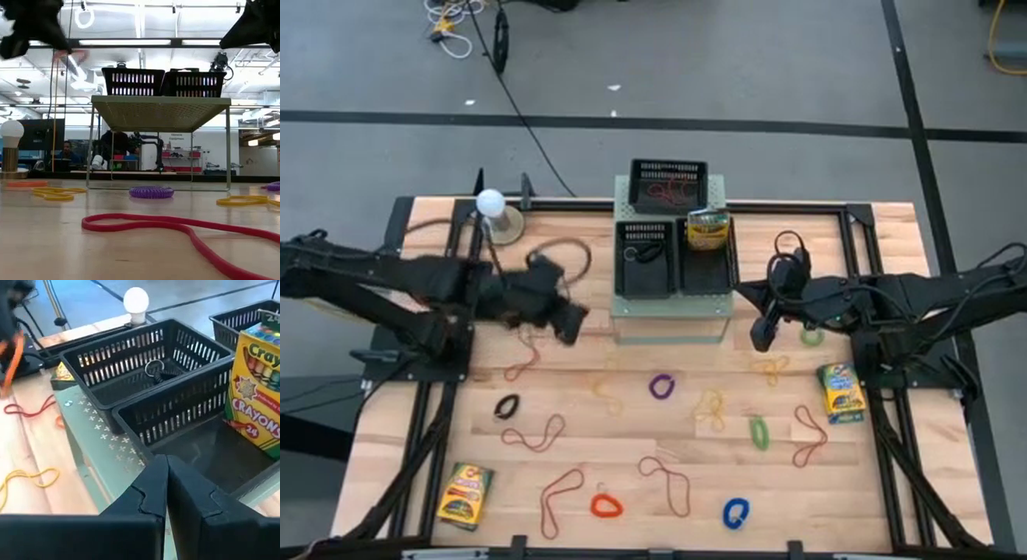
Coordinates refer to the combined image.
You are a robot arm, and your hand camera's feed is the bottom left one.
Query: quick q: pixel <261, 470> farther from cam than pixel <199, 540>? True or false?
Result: true
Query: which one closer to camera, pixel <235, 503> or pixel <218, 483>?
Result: pixel <235, 503>
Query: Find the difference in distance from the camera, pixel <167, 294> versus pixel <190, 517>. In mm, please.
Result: around 3384 millimetres
